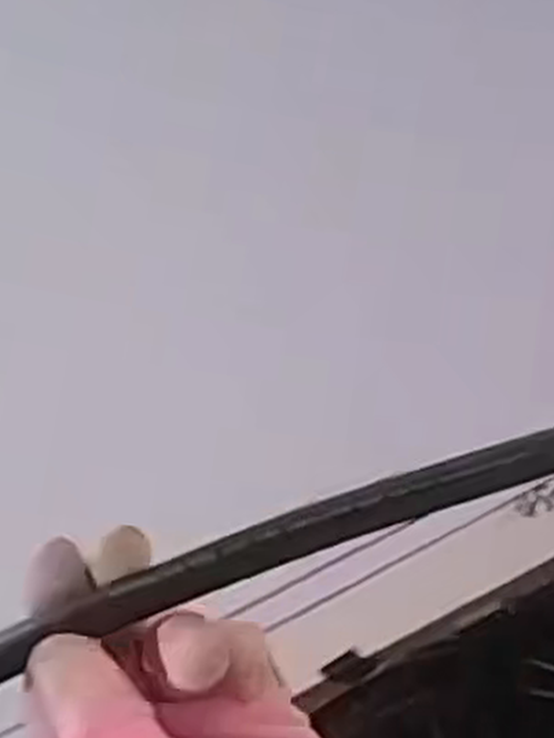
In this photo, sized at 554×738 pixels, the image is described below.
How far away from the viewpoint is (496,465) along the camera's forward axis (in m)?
0.303

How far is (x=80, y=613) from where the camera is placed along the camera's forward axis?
29.9 cm

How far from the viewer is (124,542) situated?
304mm

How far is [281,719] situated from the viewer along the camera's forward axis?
1.025 feet

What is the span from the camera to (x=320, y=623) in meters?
0.396

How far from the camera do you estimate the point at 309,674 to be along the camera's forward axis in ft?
1.289

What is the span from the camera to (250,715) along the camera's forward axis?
1.023 feet

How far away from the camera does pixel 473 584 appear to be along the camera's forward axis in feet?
1.329
